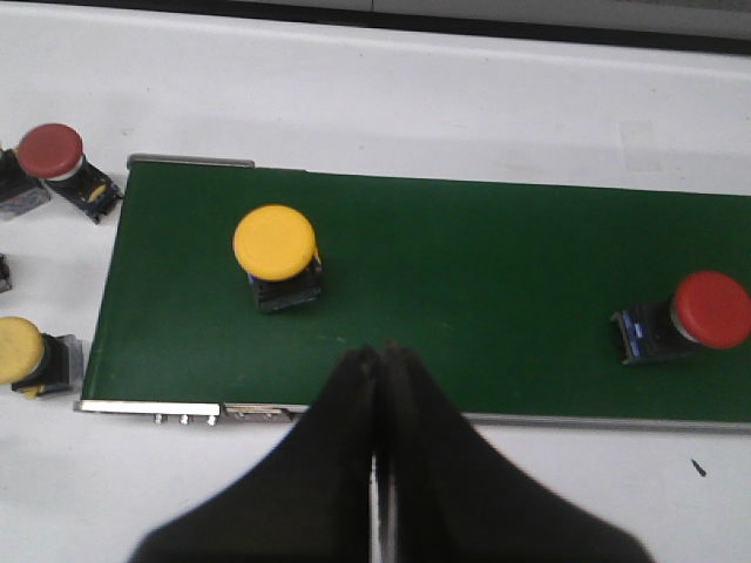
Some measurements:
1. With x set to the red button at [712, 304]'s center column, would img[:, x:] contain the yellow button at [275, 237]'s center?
No
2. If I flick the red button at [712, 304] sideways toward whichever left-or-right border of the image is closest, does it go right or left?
Right
